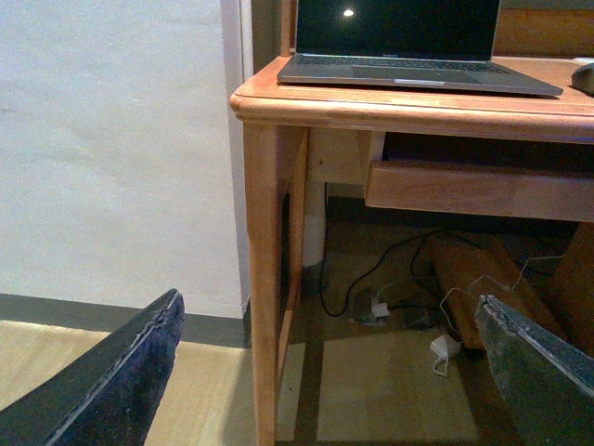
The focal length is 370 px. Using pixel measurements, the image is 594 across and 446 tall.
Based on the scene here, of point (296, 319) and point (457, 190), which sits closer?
point (457, 190)

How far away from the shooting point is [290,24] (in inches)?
22.64

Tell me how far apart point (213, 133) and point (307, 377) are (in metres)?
0.618

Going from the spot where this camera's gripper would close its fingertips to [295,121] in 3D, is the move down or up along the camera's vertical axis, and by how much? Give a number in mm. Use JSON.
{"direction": "up", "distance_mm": 125}

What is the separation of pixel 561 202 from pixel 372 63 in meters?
0.290

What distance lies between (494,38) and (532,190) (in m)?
0.305

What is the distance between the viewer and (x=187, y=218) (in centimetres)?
78.5

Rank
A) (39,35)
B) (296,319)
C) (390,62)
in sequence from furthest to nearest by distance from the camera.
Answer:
1. (296,319)
2. (39,35)
3. (390,62)

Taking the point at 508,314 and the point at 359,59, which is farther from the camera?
the point at 359,59

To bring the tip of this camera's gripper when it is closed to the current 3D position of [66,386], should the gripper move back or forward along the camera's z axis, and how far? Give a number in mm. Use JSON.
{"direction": "back", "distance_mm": 37}

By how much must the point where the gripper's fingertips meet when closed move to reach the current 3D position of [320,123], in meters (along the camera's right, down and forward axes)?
(0.014, -0.122, 0.253)

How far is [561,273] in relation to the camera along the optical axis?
41.22 inches

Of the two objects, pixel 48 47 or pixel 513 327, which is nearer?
pixel 513 327

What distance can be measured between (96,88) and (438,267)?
1060mm

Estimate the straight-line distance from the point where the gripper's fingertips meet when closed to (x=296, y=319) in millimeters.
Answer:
996

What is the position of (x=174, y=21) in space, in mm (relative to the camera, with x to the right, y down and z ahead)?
(-197, -331, 589)

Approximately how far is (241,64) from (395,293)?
815mm

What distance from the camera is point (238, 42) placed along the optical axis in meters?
0.653

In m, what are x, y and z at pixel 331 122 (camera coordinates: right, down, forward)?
(0.033, -0.101, 0.353)

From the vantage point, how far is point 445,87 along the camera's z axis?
1.298 ft

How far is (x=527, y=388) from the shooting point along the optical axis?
0.082 m

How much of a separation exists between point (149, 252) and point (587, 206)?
0.792 meters

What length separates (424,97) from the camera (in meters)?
0.376

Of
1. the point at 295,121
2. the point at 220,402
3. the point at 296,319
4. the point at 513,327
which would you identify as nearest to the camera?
the point at 513,327

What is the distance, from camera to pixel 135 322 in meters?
0.082

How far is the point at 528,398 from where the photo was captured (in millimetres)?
82

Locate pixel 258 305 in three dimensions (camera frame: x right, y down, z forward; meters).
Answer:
(-0.052, 0.105, 0.508)
